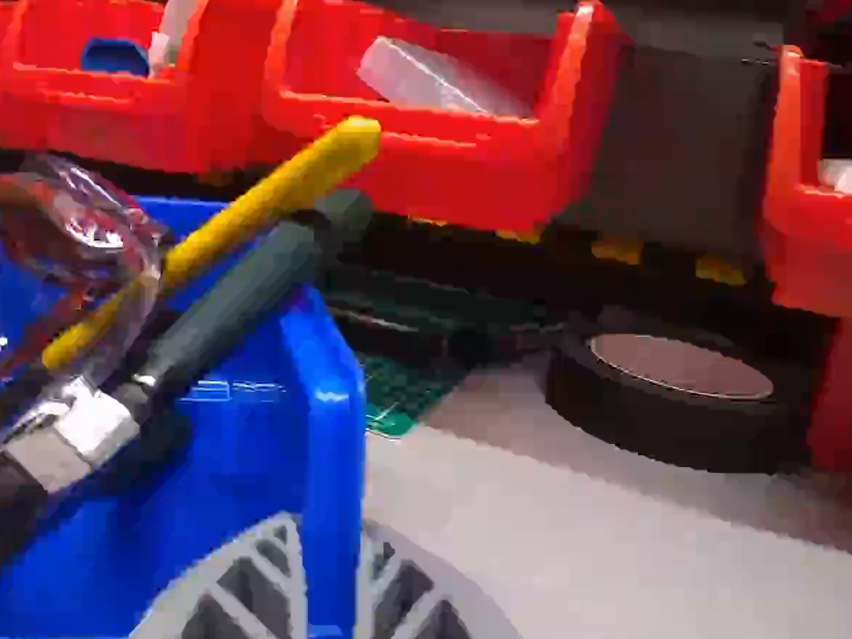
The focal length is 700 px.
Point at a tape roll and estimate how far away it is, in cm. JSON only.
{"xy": [667, 392], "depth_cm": 26.4}
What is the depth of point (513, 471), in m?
0.243
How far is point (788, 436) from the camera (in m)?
0.260
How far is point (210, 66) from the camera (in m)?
0.261
